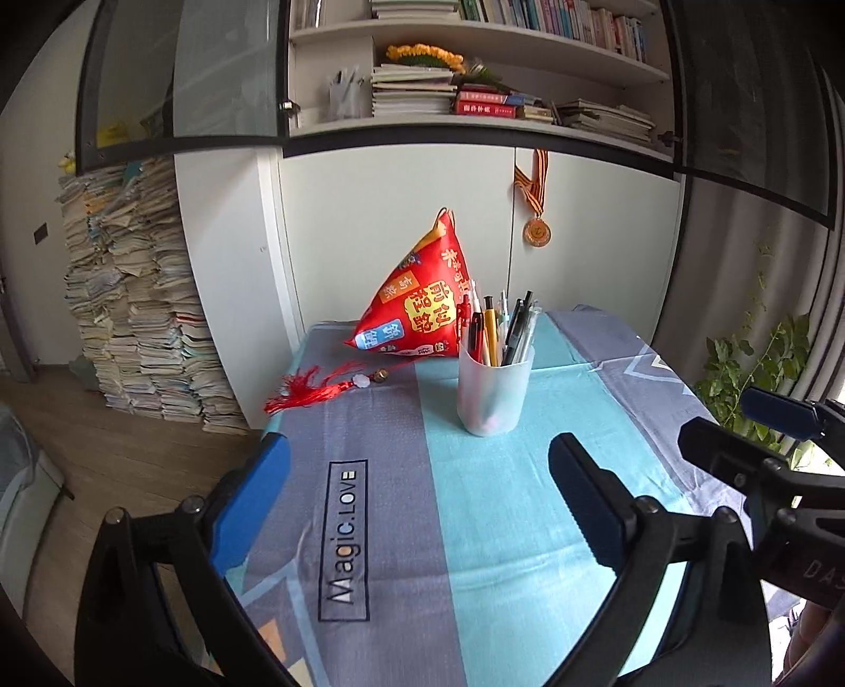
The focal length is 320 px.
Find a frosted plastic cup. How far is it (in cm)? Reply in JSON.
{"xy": [491, 395], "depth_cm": 29.9}
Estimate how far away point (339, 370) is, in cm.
43.1
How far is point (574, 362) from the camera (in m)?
0.435
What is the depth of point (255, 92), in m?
0.418
